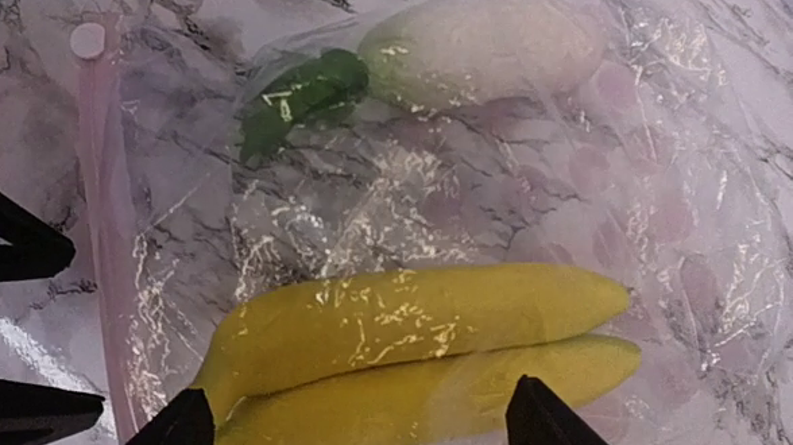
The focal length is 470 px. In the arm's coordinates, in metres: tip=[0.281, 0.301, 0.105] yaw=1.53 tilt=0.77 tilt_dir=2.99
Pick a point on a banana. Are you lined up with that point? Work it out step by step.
Banana: pixel (366, 413)
Spot straight below the gripper: (341, 379)
Offset right in the image ≈ 0.007 m
Offset up in the image ≈ -0.012 m
Image right, in the arm's axes = (cos(yaw), sin(yaw)) = (cos(1.53), sin(1.53)) = (0.041, 0.999)
Image up, in the arm's axes = (-sin(yaw), cos(yaw)) = (-0.999, 0.041)
Move = offset right × image right + offset up × image up = 0.007 × (0.041, 0.999) + (-0.012) × (-0.999, 0.041) = (0.012, 0.007) m
Goal = tip + move = (0.281, 0.301) + (0.012, 0.007) = (0.293, 0.308) m
Distance to move = √(0.012² + 0.007²) = 0.014 m
Lined up (within 0.02 m)? 0.014 < 0.02, so yes
